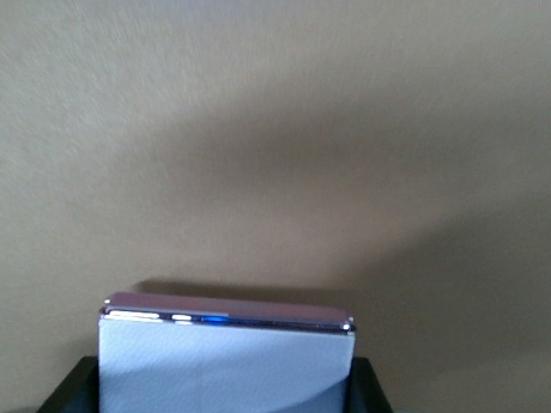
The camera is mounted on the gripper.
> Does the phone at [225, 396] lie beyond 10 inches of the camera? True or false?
false
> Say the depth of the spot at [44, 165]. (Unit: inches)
~5.6 inches
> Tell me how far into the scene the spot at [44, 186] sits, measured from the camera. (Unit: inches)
~5.6 inches
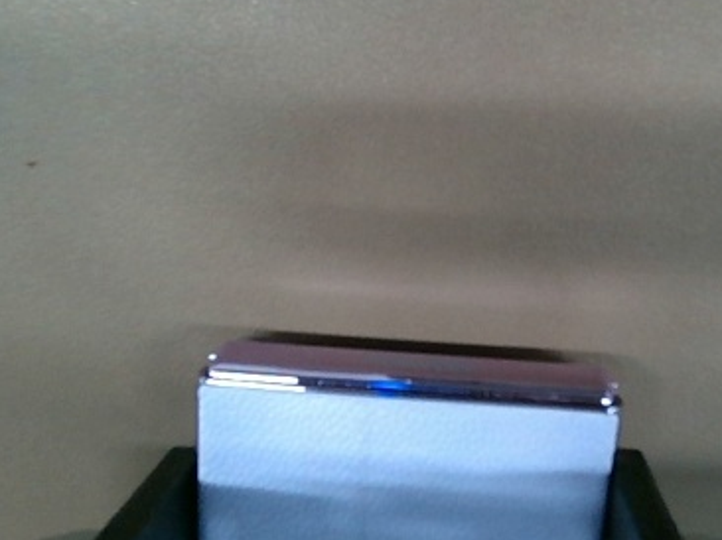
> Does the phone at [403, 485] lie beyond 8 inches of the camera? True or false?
false
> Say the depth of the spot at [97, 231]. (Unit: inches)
~5.9 inches
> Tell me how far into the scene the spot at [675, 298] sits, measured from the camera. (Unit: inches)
~5.6 inches
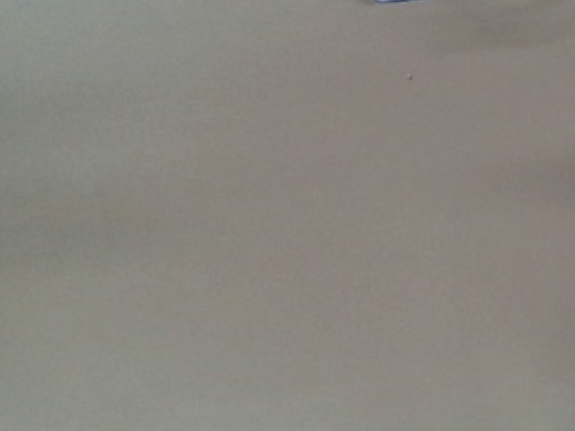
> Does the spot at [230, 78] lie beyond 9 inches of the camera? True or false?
true
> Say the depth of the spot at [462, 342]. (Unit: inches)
~23.5 inches
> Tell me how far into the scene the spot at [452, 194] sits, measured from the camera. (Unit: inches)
~21.4 inches
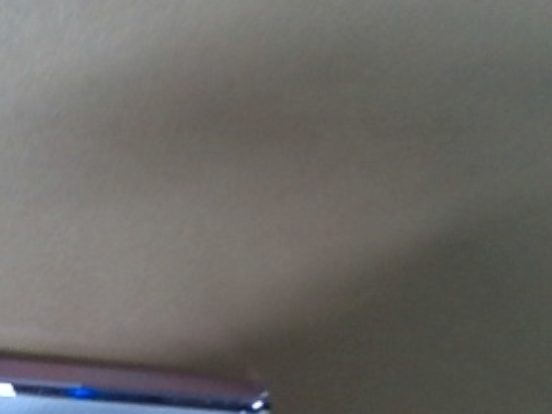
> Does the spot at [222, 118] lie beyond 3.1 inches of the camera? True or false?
true
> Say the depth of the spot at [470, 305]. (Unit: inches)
~7.2 inches
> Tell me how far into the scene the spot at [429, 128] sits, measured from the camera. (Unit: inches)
~6.9 inches
